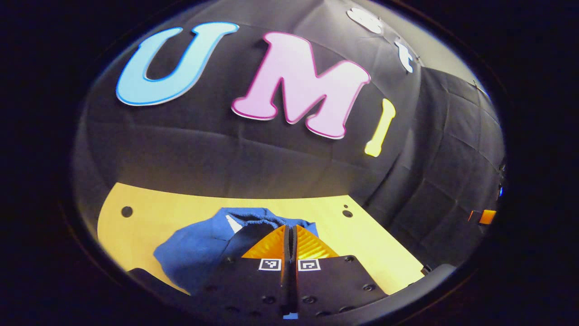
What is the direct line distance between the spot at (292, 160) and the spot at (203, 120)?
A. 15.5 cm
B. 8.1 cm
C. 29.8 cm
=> C.
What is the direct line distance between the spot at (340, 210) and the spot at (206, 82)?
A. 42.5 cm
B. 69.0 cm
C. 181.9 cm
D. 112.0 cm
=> B.
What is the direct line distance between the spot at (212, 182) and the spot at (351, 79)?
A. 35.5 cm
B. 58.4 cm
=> B.
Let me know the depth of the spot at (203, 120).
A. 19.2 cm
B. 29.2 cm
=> B.
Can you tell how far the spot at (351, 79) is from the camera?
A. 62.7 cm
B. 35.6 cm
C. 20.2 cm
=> B.
